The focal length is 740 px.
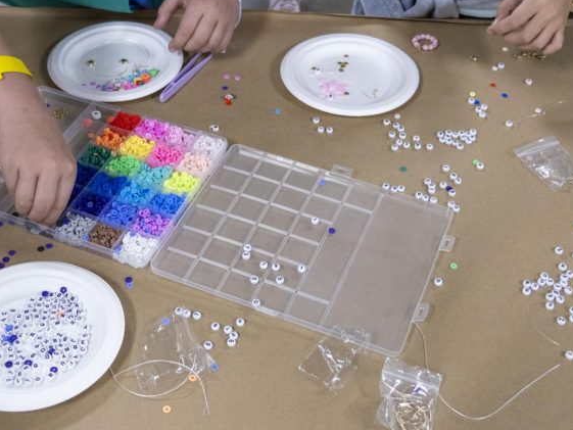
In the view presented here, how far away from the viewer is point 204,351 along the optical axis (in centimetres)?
81

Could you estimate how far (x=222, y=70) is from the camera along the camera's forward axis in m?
1.14

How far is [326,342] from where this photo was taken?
0.83m

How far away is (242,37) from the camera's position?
119cm

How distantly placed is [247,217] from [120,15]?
0.49 m

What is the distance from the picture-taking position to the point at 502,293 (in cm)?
88

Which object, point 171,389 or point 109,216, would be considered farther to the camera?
point 109,216

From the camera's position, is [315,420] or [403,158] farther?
[403,158]

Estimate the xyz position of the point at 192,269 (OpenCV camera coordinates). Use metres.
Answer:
(-0.11, 0.06, 0.88)

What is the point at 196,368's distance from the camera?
0.80 m

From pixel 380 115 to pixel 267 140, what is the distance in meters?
0.18

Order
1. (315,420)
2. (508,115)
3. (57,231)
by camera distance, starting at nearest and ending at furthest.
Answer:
(315,420) → (57,231) → (508,115)

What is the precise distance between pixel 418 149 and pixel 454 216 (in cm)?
13

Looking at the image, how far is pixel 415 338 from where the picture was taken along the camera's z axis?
84cm

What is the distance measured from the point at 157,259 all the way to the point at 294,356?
0.67ft

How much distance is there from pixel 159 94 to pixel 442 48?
46cm

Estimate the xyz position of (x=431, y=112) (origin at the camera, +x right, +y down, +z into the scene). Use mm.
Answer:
(210, -149, 1095)

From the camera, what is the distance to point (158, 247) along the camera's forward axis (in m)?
0.89

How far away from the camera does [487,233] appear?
3.10ft

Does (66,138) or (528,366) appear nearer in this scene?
(528,366)

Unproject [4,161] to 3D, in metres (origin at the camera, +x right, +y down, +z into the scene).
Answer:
(-0.34, -0.06, 0.87)

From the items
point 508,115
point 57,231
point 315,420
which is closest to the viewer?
point 315,420

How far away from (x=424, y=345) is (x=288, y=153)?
0.33 metres
